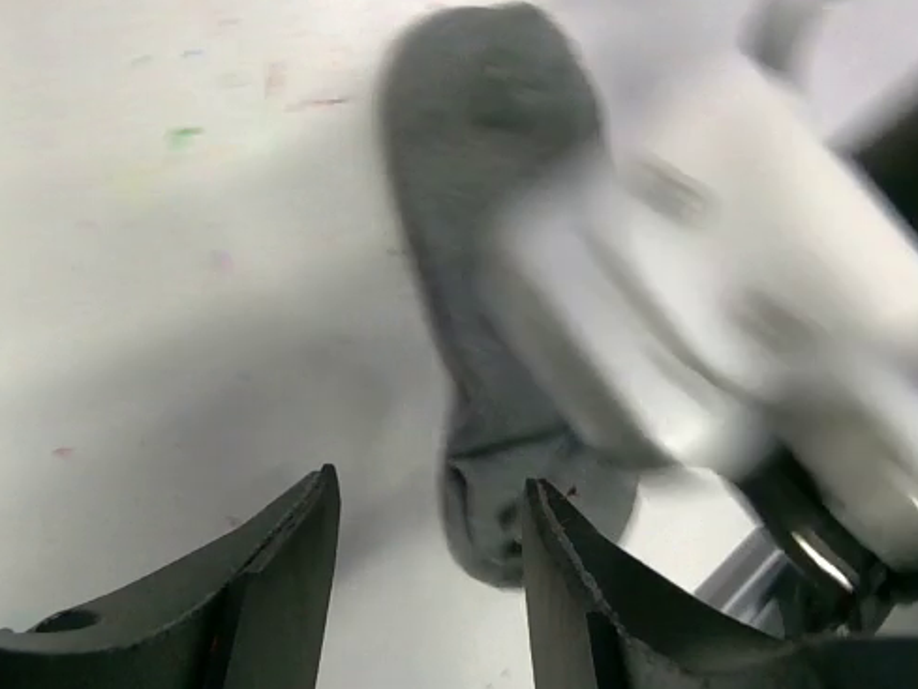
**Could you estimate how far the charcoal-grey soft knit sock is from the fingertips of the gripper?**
About 14.5 cm straight-line.

